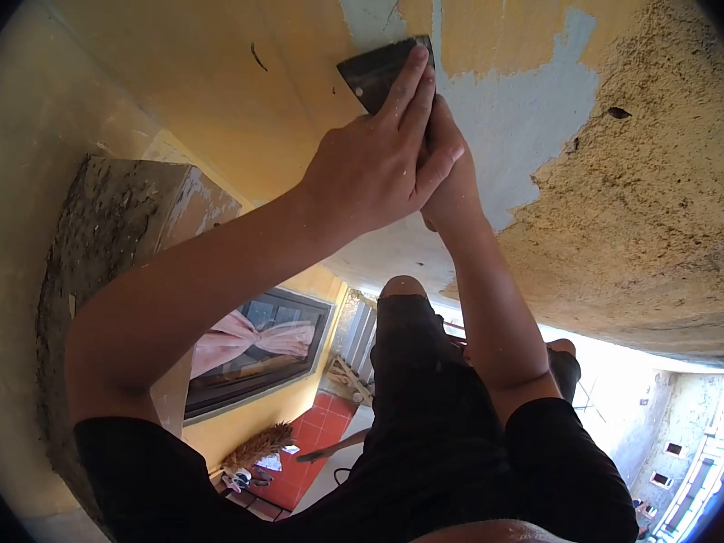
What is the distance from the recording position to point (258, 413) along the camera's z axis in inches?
47.87

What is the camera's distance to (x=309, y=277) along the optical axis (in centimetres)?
147.5

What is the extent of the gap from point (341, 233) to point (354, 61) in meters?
0.154

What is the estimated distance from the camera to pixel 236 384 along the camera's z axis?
3.755ft

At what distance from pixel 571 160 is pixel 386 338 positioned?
0.499 meters

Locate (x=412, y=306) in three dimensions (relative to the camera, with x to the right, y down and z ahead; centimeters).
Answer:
(11.0, 7.7, 60.4)

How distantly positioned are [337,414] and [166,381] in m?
2.378

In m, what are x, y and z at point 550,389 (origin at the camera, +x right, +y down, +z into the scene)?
(0.224, 0.141, 0.254)

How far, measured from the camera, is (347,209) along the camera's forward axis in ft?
0.606

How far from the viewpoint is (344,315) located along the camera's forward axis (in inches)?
95.88

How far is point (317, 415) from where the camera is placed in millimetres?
2292

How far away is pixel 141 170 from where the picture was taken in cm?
22.4

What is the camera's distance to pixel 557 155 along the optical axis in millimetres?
229

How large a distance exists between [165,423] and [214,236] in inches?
10.04

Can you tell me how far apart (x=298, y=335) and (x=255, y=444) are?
0.870 m

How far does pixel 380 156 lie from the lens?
0.178 m

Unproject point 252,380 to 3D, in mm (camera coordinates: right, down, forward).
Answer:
(-571, 573, 1293)
